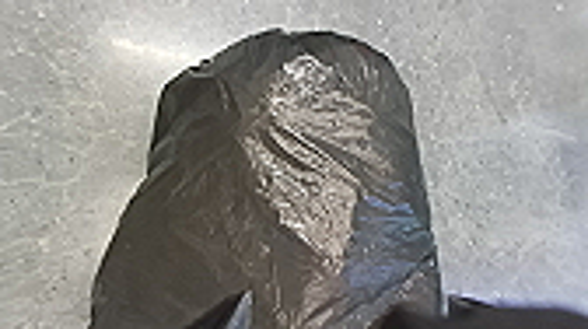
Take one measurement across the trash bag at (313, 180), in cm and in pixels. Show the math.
Physical span ≈ 21.9 cm
Endpoints: (145, 180), (421, 180)
Apparent span = 421 − 145 = 276 px
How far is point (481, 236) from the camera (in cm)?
59.8
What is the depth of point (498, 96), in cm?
69.2
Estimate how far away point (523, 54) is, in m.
0.755
